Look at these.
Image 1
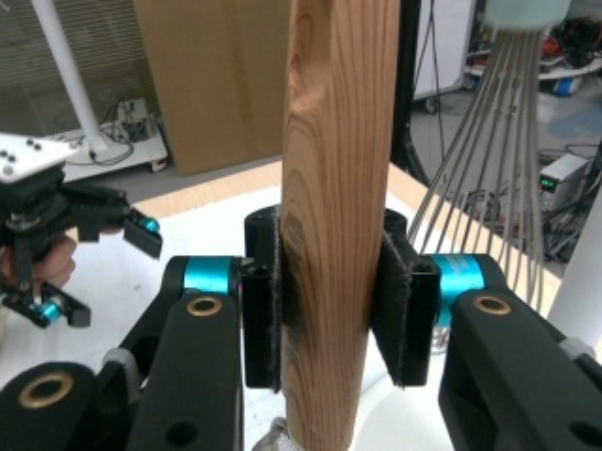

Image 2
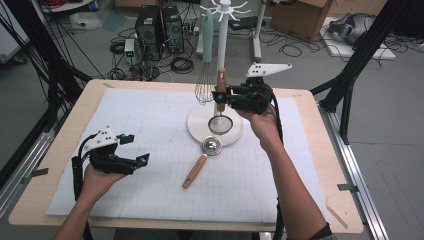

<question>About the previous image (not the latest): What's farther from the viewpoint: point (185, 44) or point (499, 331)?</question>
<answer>point (185, 44)</answer>
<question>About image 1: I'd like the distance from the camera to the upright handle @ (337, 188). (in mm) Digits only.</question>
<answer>80</answer>
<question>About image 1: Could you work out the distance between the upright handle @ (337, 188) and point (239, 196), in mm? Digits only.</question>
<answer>545</answer>
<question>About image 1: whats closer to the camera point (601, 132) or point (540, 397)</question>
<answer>point (540, 397)</answer>
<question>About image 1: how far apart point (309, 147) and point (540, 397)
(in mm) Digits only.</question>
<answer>53</answer>
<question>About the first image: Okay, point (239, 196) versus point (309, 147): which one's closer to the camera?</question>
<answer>point (309, 147)</answer>
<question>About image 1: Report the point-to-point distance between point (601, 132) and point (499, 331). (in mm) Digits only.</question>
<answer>2545</answer>
